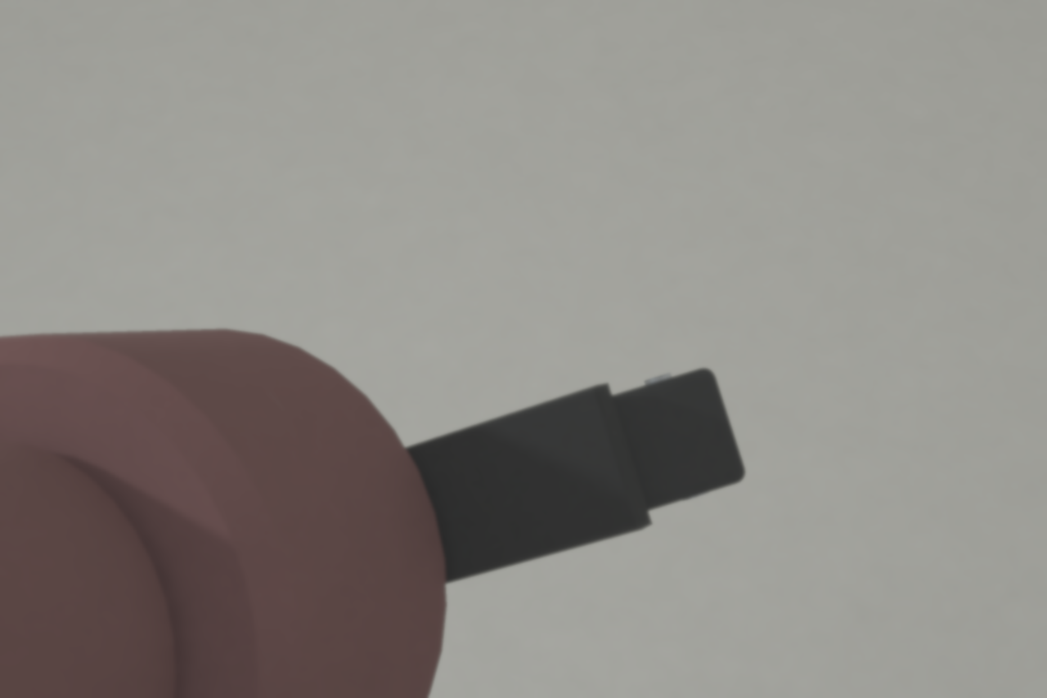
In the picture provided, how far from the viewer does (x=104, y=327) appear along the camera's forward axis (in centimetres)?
162.6

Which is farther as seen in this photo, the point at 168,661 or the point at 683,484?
the point at 683,484

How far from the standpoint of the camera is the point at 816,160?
1.893 metres

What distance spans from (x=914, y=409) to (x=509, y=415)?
141.9 cm

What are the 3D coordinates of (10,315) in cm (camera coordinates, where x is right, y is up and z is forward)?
(-64.5, 4.2, 164.1)

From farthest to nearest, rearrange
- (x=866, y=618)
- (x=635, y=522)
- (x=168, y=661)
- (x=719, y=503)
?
(x=719, y=503), (x=866, y=618), (x=635, y=522), (x=168, y=661)

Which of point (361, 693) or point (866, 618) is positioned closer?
point (361, 693)

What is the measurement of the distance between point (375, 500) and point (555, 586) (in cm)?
118.9

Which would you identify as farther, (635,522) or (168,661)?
(635,522)

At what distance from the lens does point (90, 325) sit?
5.340 feet

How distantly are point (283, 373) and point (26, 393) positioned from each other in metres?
0.033

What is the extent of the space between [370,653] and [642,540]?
1.237m

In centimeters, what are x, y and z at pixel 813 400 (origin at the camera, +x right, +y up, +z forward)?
(34.1, -6.0, 153.4)

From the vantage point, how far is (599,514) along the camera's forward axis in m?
0.177

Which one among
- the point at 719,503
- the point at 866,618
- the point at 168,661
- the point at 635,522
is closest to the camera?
the point at 168,661

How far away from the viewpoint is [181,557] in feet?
0.488

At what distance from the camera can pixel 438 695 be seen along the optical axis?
1.243 meters

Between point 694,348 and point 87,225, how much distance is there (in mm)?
838

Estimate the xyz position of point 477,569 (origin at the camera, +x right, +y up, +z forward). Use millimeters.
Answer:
(-7, -31, 185)

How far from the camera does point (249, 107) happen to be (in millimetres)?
1993

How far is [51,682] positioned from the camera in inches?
5.04

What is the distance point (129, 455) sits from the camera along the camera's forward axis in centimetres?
15.1

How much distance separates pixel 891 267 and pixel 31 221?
3.805 feet
